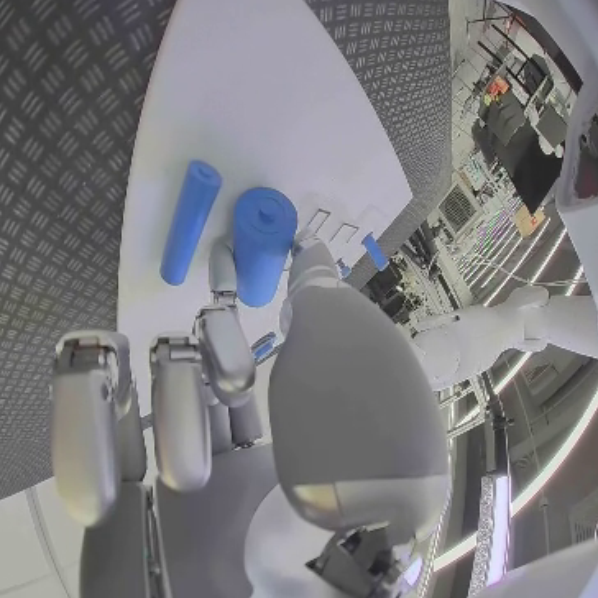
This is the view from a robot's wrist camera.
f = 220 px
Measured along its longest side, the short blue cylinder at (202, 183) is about 5.0 centimetres.
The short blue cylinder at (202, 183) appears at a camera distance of 7.5 centimetres.
